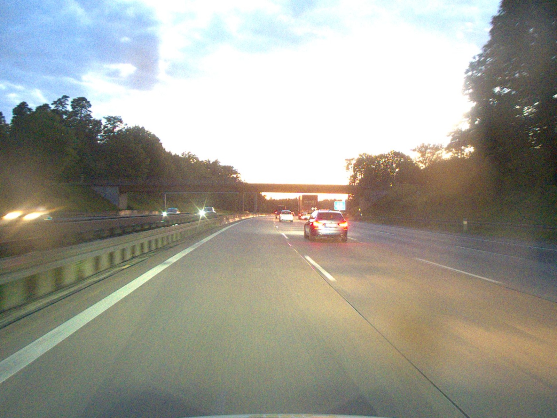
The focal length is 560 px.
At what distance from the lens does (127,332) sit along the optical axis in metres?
6.67

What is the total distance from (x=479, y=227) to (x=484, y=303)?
112 feet

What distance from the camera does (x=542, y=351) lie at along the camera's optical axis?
6219 millimetres

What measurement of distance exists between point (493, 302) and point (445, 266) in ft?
20.3

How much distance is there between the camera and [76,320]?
7250 mm

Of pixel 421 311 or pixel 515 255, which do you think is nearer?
pixel 421 311

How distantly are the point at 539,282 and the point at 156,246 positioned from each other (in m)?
13.9

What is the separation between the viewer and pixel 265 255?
59.7 ft

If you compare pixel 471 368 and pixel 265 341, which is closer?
pixel 471 368

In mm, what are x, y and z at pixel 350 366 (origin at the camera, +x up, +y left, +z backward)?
(-1455, -700, -5482)

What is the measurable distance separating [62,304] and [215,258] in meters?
8.27

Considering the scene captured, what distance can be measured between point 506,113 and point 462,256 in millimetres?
43883

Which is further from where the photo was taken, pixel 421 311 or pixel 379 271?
pixel 379 271

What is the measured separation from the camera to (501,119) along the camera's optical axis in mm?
59948

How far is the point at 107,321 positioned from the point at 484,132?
6454cm

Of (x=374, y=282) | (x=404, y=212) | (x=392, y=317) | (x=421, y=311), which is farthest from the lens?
(x=404, y=212)

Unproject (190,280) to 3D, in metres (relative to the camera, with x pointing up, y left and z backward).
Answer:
(-1.40, 1.80, -11.46)

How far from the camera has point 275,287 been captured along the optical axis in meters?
10.7

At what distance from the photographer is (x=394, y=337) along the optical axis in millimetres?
6698

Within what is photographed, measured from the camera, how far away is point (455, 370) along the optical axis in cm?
551

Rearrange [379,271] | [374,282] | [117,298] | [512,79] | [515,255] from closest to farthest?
[117,298]
[374,282]
[379,271]
[515,255]
[512,79]

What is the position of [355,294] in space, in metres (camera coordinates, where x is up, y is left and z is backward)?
(-1.45, -1.37, -10.11)

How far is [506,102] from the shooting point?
58827mm
